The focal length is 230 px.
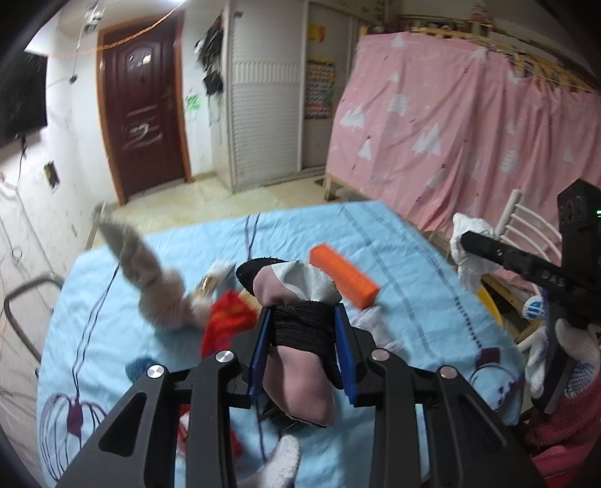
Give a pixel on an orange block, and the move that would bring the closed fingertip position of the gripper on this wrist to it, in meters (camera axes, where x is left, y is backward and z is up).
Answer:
[344, 276], offset (-0.044, -0.106, 0.014)

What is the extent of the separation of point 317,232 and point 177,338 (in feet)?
0.757

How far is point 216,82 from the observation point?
4.412ft

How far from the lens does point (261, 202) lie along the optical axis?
6.354 ft

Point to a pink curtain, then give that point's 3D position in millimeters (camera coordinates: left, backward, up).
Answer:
(470,143), at (-953, -929, 639)

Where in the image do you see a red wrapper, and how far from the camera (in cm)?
(225, 327), 15.3 cm

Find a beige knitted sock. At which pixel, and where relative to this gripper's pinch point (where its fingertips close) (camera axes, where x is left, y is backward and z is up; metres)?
(150, 282), offset (0.129, -0.036, 0.012)

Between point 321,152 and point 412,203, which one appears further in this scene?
point 321,152

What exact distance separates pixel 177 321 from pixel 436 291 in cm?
29.0

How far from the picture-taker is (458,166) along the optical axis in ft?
3.313

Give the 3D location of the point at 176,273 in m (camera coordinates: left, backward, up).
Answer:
(0.116, -0.192, -0.016)

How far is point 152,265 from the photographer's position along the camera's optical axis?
0.169 m

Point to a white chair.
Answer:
(526, 233)

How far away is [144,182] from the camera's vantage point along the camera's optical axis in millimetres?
1976

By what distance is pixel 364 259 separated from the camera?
29.4 centimetres

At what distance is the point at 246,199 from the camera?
197.5 centimetres

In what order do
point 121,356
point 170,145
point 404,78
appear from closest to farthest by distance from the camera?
point 121,356 < point 404,78 < point 170,145

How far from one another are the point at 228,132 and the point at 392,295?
6.324 ft

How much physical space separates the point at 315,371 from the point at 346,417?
98 millimetres

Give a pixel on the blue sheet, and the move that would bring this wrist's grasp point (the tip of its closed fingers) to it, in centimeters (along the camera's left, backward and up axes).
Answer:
(394, 244), offset (-13.7, -18.9, 5.2)

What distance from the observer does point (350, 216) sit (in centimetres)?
36.7

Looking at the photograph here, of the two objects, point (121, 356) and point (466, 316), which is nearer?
point (121, 356)

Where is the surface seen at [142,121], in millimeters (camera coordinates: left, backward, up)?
(1588, -1605, 1344)
